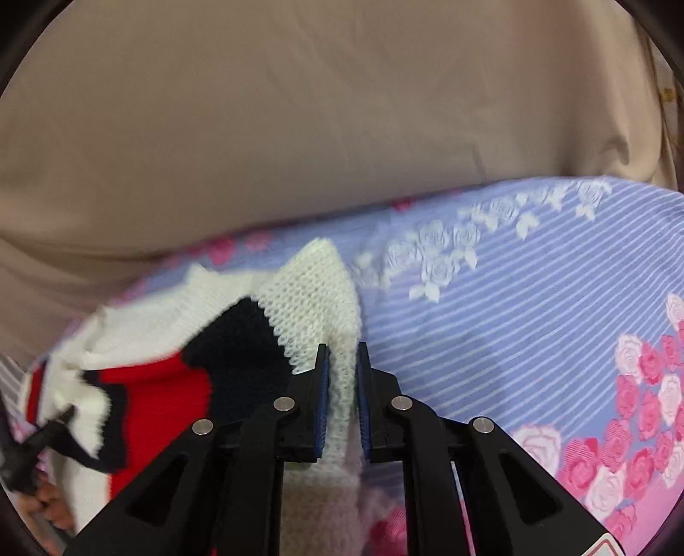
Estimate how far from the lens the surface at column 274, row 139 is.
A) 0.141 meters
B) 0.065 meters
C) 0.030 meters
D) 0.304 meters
A
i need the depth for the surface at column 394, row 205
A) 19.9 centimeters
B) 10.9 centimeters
A
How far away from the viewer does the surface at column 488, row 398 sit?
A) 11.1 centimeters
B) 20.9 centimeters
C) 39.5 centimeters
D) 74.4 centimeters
A
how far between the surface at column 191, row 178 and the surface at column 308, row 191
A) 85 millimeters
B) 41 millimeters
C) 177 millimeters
A
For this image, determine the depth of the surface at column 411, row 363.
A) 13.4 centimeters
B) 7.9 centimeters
A
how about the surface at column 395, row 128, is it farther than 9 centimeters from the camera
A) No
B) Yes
B
